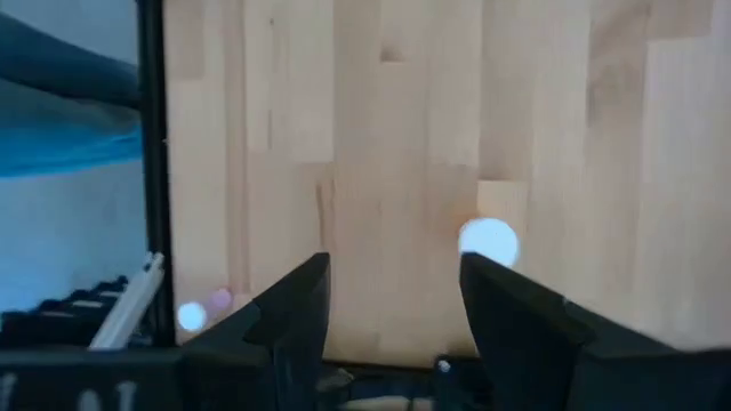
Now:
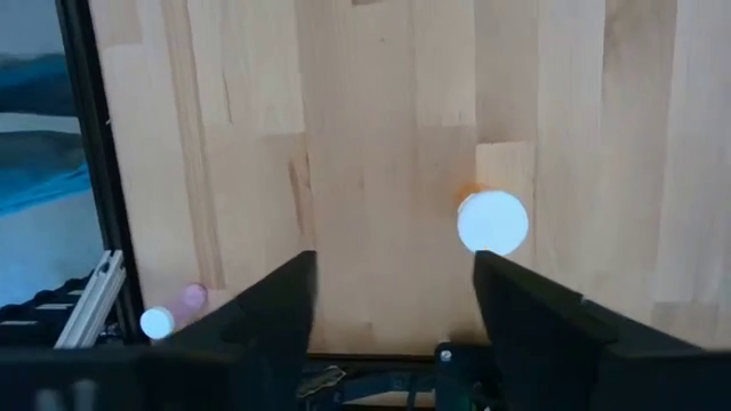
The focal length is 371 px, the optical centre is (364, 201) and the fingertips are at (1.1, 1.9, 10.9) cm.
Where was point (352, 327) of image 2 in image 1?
[361, 336]
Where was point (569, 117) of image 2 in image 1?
[557, 162]
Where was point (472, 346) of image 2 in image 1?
[468, 359]
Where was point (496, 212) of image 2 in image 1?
[491, 235]
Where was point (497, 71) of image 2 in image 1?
[497, 121]
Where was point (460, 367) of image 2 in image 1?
[456, 377]
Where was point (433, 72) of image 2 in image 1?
[444, 119]
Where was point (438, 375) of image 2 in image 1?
[435, 383]
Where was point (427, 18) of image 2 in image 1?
[441, 75]
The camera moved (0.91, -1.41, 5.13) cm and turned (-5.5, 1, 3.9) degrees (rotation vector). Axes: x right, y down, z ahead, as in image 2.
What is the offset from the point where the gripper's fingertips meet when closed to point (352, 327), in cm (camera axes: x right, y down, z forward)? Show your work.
Same point in image 1: (361, 336)
Lens distortion: small
Corrected for the turn = (361, 336) rotated by (5.5, -1, -3.9) degrees = (362, 297)
Disparity in y = 297 - 327 = -30 px
Pixels from centre = 297 - 201 = 96 px
Depth = (focal length * move down - pixels from centre * move ahead) / disparity = (371 * (-1.41) - 96 * 5.13) / (-30) = (-523.11 - 492.48) / (-30) = -1015.59 / (-30) = 33.9 cm
Right of the camera = (x - centre x) * depth / focal length = (352 - 364) * 33.9 / 371 = -1.1 cm
Down from the camera = (y - centre y) * depth / focal length = (327 - 201) * 33.9 / 371 = 11.5 cm
From the fingertips = (right, down, depth) - fingertips = (-1.1, 11.5, 33.9) - (1.1, 1.9, 10.9) = (-2.2, 9.6, 23.0) cm
Would closing now pinch that exact spot? no
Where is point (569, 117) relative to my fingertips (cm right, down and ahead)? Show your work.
Same point in image 1: (557, 162)
Lens distortion: small
Corrected for the turn = (557, 162) rotated by (5.5, -1, -3.9) degrees = (548, 113)
Disparity in x = 548 - 569 = -21 px
Pixels from centre = 548 - 364 = 184 px
Depth = (focal length * move right - pixels from centre * move ahead) / disparity = (371 * 0.91 - 184 * 5.13) / (-21) = (337.61 - 943.92) / (-21) = -606.31 / (-21) = 28.9 cm
Right of the camera ~ 16.2 cm
Down from the camera ~ -6.7 cm
From the fingertips = (right, down, depth) - fingertips = (16.2, -6.7, 28.9) - (1.1, 1.9, 10.9) = (15.1, -8.6, 18.0) cm
Would closing now pinch that exact spot? no
